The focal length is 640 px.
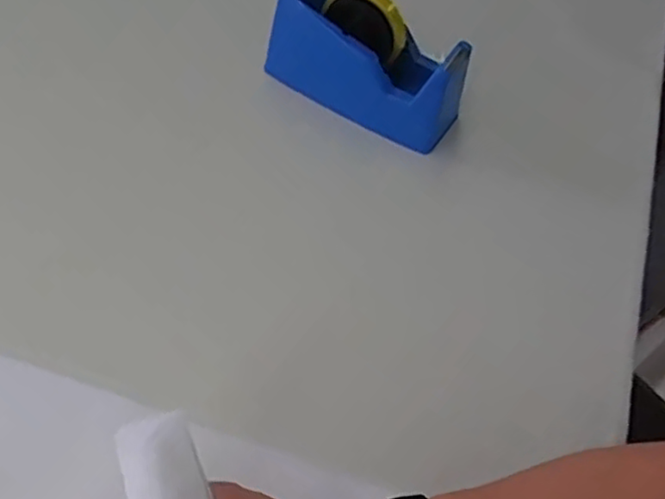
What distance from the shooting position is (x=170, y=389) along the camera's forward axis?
2.812ft

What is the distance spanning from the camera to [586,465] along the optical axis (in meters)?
0.381

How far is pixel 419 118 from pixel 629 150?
372mm

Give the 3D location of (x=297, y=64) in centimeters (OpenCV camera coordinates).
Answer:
(-4.0, -19.3, 69.3)

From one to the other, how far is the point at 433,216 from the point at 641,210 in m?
0.201

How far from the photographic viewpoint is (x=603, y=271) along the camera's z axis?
70.9 cm

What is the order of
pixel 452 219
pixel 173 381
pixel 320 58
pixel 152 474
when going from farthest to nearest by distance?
1. pixel 173 381
2. pixel 452 219
3. pixel 320 58
4. pixel 152 474

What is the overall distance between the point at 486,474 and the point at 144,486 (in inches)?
23.21

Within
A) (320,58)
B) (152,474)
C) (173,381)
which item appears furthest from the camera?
(173,381)

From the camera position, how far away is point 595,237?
70.4cm

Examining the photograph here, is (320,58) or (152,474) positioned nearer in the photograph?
(152,474)

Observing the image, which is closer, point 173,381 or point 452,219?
point 452,219

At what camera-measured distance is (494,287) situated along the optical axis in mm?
766

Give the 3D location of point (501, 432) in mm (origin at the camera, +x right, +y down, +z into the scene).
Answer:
(206, 228, 818)

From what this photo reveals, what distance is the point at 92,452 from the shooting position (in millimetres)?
845

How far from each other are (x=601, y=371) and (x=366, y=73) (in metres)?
0.424

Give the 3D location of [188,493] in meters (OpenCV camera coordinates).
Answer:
(-0.083, 0.140, 0.353)

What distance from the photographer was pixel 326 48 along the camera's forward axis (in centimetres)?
66.5

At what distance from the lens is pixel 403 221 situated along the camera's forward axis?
2.511ft

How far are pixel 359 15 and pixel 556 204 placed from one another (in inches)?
11.05

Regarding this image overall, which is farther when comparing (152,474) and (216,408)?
(216,408)

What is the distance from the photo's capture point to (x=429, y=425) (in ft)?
2.767

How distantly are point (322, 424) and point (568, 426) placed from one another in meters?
0.301
